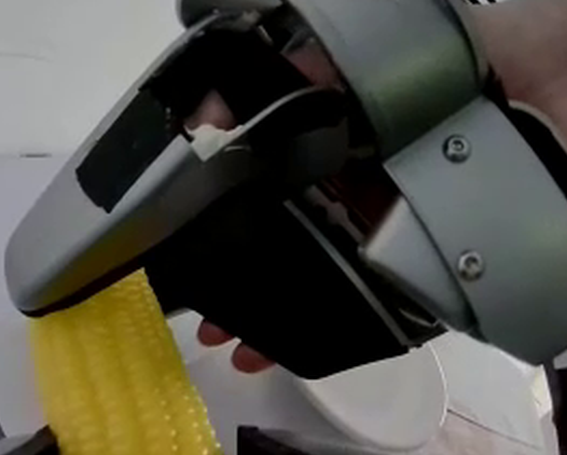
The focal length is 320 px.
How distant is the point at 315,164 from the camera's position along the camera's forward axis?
0.11 m

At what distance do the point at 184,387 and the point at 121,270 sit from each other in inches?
1.44

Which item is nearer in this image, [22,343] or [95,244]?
[95,244]

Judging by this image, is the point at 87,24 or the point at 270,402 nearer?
the point at 270,402

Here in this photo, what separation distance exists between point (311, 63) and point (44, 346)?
0.360 feet

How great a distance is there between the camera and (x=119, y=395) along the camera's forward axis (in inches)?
2.22

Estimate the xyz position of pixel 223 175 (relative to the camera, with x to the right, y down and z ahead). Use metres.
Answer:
(-0.016, -0.015, 0.092)

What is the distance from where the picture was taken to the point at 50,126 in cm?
34.4

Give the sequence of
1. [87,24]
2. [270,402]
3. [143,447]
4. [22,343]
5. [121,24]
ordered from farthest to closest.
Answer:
1. [121,24]
2. [87,24]
3. [270,402]
4. [22,343]
5. [143,447]

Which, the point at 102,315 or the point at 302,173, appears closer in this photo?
the point at 102,315

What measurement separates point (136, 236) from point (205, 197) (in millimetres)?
23

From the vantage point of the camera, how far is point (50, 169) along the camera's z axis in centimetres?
30.0

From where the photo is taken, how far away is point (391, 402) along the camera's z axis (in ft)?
0.58

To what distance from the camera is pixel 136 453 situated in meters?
0.05

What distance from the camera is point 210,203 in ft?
0.32

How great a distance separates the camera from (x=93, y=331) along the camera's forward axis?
64 millimetres

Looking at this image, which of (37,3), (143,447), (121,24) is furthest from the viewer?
(121,24)

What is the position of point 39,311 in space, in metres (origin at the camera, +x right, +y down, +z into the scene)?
(-0.074, 0.025, 0.079)

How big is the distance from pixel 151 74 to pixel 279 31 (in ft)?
0.16

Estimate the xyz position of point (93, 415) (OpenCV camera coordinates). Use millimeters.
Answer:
(-37, 39, 52)

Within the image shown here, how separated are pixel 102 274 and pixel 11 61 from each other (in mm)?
376

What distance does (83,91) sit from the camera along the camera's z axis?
37.0 cm

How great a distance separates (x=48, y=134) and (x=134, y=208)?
387mm
